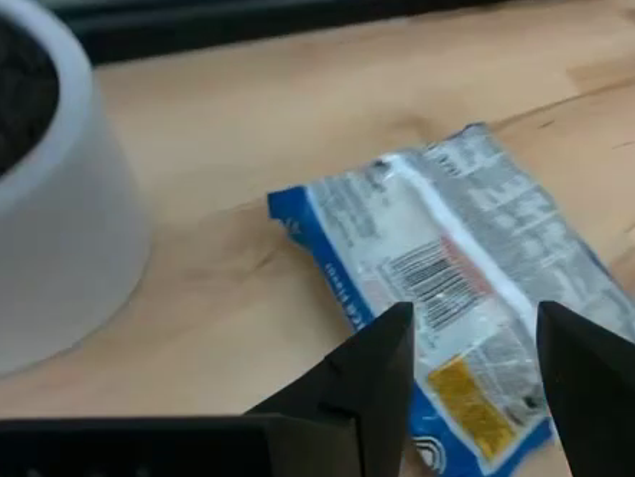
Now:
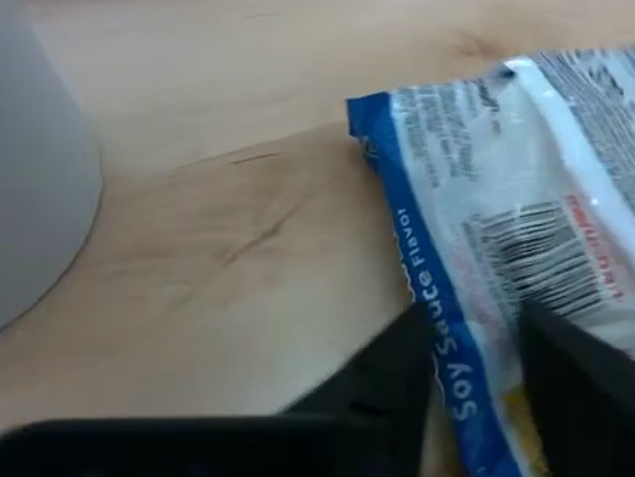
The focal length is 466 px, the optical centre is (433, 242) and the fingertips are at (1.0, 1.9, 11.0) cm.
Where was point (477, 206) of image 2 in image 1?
[383, 254]
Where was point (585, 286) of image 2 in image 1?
[463, 294]
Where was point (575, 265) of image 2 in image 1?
[454, 281]
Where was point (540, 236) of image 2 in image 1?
[428, 266]
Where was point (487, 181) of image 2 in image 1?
[386, 237]
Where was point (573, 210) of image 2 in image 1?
[446, 247]
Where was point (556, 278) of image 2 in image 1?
[445, 291]
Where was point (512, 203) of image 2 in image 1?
[406, 248]
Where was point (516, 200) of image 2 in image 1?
[408, 246]
